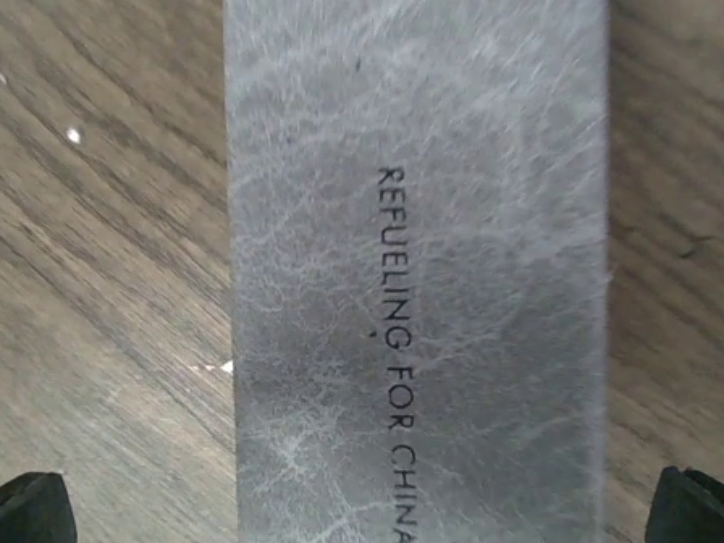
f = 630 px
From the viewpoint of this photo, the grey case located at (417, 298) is 109 millimetres away.
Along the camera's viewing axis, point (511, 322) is 107 millimetres out.
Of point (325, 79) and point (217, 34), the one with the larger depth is point (217, 34).
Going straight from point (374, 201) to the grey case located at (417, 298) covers 18 millimetres.
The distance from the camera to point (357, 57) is 108 millimetres.
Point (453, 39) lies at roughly 106 millimetres from the camera.
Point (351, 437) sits 112 millimetres from the camera.
